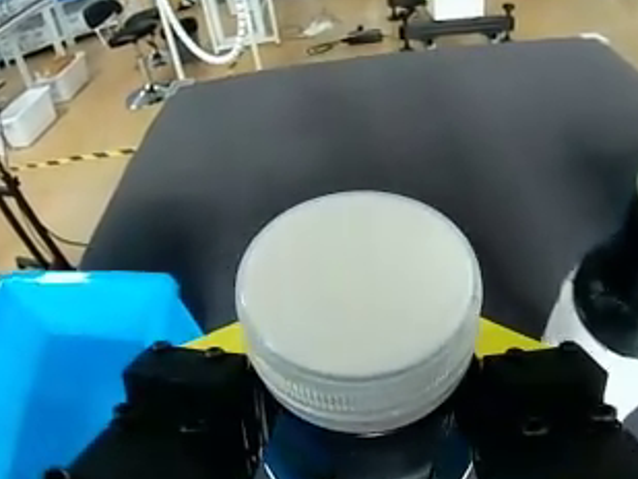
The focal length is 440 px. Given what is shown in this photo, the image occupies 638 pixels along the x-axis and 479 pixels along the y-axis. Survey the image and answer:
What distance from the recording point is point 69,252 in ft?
4.956

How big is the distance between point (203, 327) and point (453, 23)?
7.509ft

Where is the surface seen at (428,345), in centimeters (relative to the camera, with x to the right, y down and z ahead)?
(1.7, 1.7, 6.7)

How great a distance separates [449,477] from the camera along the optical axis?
0.324ft

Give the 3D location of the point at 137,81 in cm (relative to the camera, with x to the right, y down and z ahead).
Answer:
(-118.8, -94.0, 248.4)

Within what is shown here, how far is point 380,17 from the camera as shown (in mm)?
2644

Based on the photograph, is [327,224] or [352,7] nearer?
[327,224]

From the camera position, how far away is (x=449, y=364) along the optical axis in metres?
0.072

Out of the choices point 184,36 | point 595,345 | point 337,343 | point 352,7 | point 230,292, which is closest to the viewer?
point 337,343

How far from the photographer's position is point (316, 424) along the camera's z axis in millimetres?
80

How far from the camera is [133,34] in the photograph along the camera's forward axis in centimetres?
206.4

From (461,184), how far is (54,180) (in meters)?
2.104

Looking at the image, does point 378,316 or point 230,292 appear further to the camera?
point 230,292

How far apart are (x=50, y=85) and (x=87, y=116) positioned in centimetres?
51.3

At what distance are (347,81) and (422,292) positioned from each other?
0.508 metres

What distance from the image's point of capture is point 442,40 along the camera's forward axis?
87.52 inches

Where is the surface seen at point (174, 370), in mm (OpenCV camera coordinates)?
(-30, 28, 85)

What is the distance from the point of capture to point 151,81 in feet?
7.745

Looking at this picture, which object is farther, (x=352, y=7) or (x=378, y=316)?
(x=352, y=7)

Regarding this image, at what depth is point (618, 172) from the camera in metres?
0.341

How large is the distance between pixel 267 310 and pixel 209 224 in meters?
0.332

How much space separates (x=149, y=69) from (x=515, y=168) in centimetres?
254.6

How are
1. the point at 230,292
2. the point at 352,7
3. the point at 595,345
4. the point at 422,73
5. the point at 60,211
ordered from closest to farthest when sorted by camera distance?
the point at 595,345 < the point at 230,292 < the point at 422,73 < the point at 60,211 < the point at 352,7
